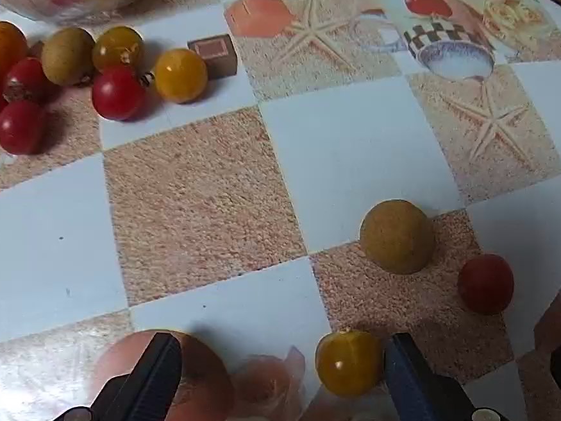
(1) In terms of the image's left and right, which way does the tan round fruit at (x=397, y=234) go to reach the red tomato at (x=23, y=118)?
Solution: left
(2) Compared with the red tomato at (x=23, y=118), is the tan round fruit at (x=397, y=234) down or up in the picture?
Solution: down
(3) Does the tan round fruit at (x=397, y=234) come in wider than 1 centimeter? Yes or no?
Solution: Yes.
